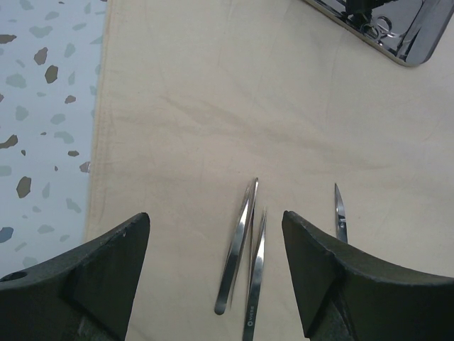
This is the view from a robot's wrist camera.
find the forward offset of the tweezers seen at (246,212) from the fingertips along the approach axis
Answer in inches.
3.0 inches

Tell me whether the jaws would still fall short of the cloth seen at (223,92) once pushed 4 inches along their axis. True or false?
true

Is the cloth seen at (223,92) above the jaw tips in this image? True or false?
true

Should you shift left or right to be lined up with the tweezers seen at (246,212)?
right

